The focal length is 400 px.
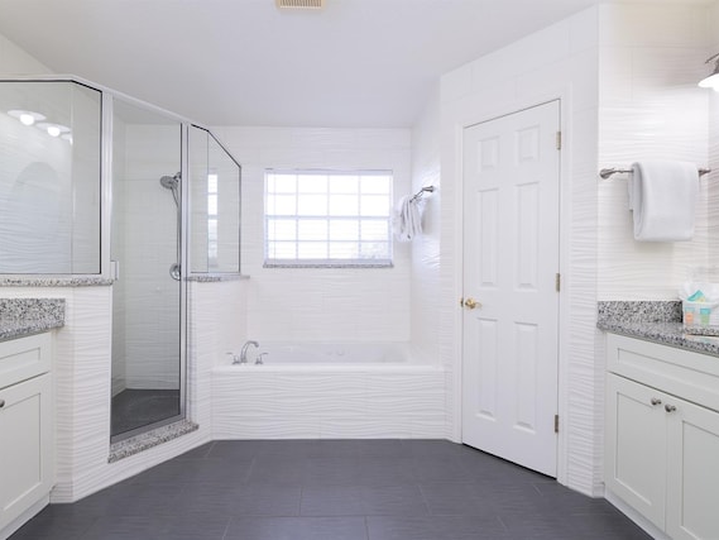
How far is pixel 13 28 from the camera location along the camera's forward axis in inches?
80.8

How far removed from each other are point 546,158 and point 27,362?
104 inches

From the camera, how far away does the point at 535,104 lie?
2.21m

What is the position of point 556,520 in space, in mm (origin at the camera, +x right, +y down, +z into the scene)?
(860, 1097, 1782)

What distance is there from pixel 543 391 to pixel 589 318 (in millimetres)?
468

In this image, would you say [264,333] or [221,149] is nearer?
[221,149]

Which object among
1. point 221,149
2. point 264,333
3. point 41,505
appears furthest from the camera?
point 264,333

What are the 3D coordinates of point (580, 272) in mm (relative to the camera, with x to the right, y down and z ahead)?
(1106, 13, 2048)

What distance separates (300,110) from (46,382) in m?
2.50

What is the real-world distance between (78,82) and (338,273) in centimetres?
234

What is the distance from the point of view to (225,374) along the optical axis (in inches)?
98.9

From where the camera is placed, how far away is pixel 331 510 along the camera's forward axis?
1.79m

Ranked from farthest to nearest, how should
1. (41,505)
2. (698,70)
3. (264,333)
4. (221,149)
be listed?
(264,333), (221,149), (698,70), (41,505)

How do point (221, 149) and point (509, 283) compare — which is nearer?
point (509, 283)

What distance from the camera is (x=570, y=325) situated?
207 centimetres

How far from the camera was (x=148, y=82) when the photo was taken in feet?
8.81

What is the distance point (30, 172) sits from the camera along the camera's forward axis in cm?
196

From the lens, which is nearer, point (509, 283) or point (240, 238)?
point (509, 283)

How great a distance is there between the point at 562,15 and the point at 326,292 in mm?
2566

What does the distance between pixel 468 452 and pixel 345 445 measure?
0.74 meters

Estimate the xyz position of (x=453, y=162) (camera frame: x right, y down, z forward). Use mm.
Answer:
(593, -686, 2568)

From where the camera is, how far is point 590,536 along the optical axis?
5.49 ft

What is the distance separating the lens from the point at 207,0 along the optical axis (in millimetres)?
1880
